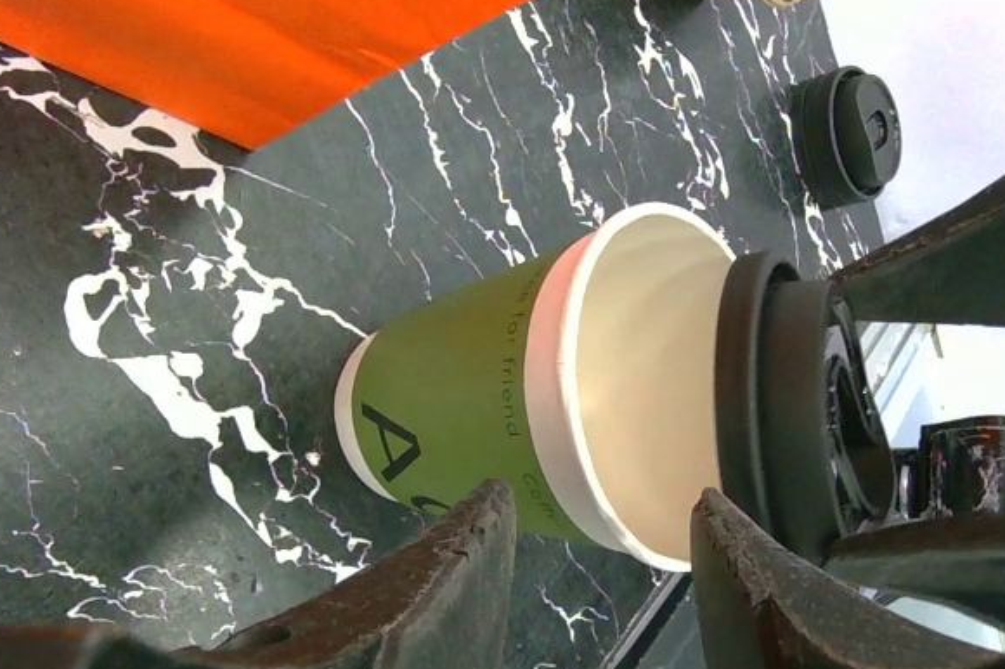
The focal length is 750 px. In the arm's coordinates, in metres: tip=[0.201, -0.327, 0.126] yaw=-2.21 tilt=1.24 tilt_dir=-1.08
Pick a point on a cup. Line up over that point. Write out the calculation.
Cup: pixel (536, 382)
Where the gripper would land: (579, 500)
Offset right in the image: about -0.007 m
Offset up in the image: about 0.023 m
Image right, in the arm's axes = (cos(yaw), sin(yaw)) = (cos(-2.21), sin(-2.21)) = (-0.597, -0.803)
Image up, in the arm's axes = (-sin(yaw), cos(yaw)) = (0.803, -0.597)
Move = offset right * image right + offset up * image up = -0.007 * (-0.597, -0.803) + 0.023 * (0.803, -0.597) = (0.023, -0.008) m
Goal = tip + move = (0.201, -0.327) + (0.023, -0.008) = (0.224, -0.335) m
Distance to move = sqrt(0.023^2 + (-0.008)^2) = 0.024 m
Already lined up (within 0.02 m)? 0.024 >= 0.02, so no
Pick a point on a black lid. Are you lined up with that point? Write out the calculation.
Black lid: pixel (801, 434)
Where the gripper would land: (579, 500)
Offset right in the image: about 0.030 m
Offset up in the image: about 0.013 m
Image right, in the arm's axes = (cos(yaw), sin(yaw)) = (cos(-2.21), sin(-2.21)) = (-0.597, -0.803)
Image up, in the arm's axes = (-sin(yaw), cos(yaw)) = (0.803, -0.597)
Move = offset right * image right + offset up * image up = 0.030 * (-0.597, -0.803) + 0.013 * (0.803, -0.597) = (-0.007, -0.032) m
Goal = tip + move = (0.201, -0.327) + (-0.007, -0.032) = (0.194, -0.359) m
Distance to move = sqrt((-0.007)^2 + (-0.032)^2) = 0.033 m
Lined up (within 0.02 m)? 0.033 >= 0.02, so no
